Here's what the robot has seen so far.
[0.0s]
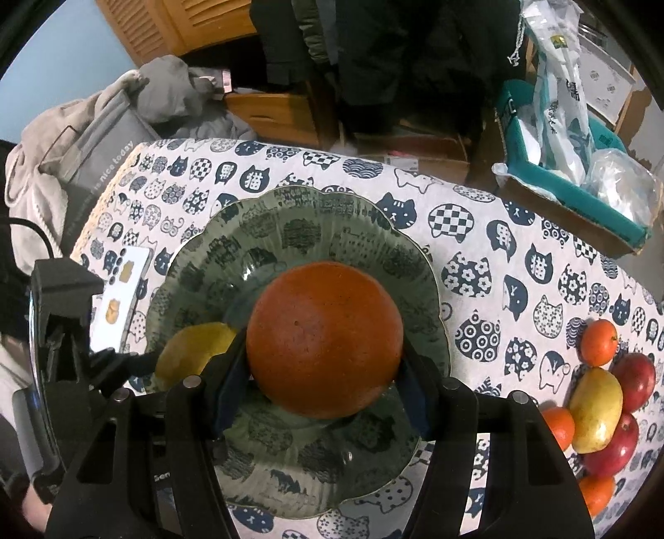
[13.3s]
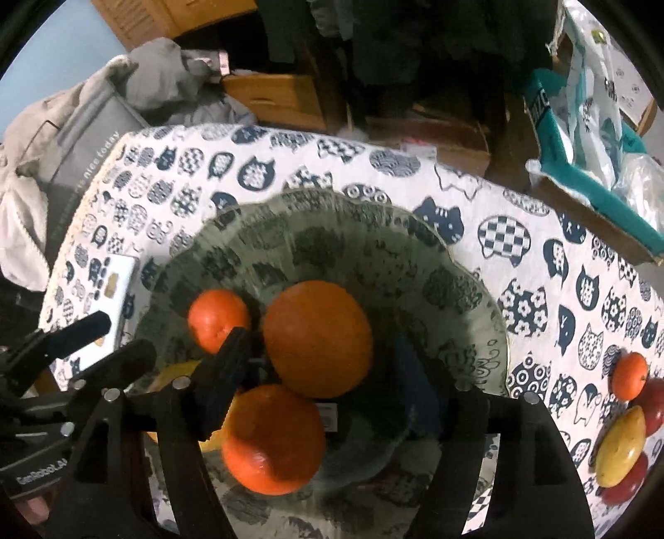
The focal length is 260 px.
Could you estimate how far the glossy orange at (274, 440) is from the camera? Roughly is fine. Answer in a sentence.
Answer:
From the lens, the glossy orange at (274, 440) is about 98 millimetres away.
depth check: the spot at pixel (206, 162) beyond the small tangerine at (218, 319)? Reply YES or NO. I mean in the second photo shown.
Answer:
YES
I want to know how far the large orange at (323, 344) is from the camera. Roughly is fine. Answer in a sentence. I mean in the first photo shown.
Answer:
Along the camera's viewing axis, the large orange at (323, 344) is 82 millimetres out.
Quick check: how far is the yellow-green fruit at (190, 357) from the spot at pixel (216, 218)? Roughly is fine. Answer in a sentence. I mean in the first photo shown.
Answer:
Between the yellow-green fruit at (190, 357) and the spot at pixel (216, 218), the distance is 133 millimetres.
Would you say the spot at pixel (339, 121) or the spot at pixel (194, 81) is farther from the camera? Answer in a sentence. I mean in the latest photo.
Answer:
Looking at the spot at pixel (339, 121) and the spot at pixel (194, 81), the one further back is the spot at pixel (339, 121).
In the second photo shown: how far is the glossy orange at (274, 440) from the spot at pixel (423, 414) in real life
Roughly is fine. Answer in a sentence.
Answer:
Between the spot at pixel (423, 414) and the glossy orange at (274, 440), the distance is 68 millimetres.
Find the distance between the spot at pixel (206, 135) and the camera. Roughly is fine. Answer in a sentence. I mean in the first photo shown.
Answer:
Measured from the camera, the spot at pixel (206, 135) is 653 millimetres away.
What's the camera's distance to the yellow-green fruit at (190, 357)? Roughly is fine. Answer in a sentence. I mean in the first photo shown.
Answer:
Seen from the camera, the yellow-green fruit at (190, 357) lies at a depth of 156 millimetres.
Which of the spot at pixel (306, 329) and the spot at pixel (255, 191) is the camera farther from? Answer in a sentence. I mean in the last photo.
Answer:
Of the spot at pixel (306, 329) and the spot at pixel (255, 191), the camera is farther from the spot at pixel (255, 191).
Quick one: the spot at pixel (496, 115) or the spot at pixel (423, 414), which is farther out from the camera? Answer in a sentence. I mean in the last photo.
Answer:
When the spot at pixel (423, 414) and the spot at pixel (496, 115) are compared by camera distance, the farther is the spot at pixel (496, 115).
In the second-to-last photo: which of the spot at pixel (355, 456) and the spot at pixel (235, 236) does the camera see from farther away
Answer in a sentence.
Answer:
Measured from the camera, the farther of the spot at pixel (355, 456) and the spot at pixel (235, 236) is the spot at pixel (235, 236).
